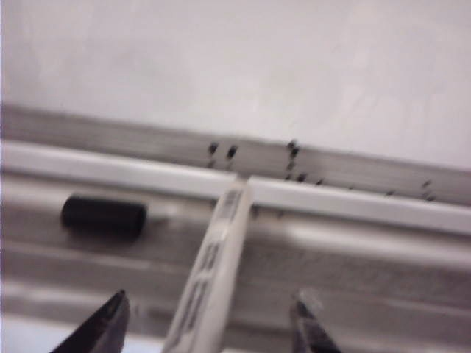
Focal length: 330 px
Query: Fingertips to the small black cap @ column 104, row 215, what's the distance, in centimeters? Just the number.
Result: 7.2
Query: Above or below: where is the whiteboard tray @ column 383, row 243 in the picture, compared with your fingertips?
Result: above
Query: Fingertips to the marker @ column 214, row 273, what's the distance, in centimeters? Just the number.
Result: 1.2
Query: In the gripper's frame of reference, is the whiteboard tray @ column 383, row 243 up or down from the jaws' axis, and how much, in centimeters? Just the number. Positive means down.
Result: 2.8
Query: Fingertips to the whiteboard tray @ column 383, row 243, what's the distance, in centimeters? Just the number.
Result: 9.8
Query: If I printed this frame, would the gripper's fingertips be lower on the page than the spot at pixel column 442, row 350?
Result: no
